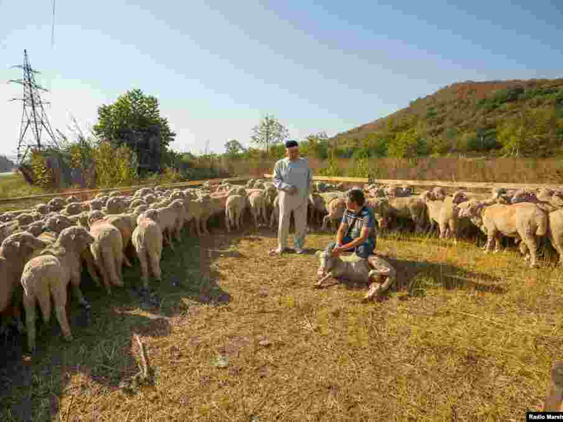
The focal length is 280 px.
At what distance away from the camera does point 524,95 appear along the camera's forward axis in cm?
5421

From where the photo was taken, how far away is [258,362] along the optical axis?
3.37m

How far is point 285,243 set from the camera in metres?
6.88

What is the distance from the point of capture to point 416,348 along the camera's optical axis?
11.6 ft

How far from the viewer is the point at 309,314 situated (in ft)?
14.1

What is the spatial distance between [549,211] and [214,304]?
7.44 meters

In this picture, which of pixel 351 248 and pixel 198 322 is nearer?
pixel 198 322

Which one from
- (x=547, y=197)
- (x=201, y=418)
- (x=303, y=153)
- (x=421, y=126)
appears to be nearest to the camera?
(x=201, y=418)

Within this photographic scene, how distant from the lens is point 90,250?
5031 millimetres

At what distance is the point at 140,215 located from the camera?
236 inches

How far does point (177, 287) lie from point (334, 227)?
17.5 feet

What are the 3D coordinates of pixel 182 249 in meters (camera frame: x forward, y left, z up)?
(7.26, 2.55, -1.00)

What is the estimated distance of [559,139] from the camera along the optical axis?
23901mm

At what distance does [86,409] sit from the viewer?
2.78m

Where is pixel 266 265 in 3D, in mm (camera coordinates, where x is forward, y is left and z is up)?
(6192, 341, -1205)

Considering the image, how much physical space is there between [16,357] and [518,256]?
9.02m

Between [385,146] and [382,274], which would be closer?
[382,274]

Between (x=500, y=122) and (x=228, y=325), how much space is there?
5612 cm

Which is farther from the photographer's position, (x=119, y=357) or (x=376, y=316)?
(x=376, y=316)

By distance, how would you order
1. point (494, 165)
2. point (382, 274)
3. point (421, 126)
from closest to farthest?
point (382, 274), point (494, 165), point (421, 126)

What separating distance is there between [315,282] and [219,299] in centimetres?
179

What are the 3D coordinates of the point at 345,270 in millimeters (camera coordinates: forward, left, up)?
(5192, -1161, -1097)

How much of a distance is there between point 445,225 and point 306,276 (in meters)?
4.39
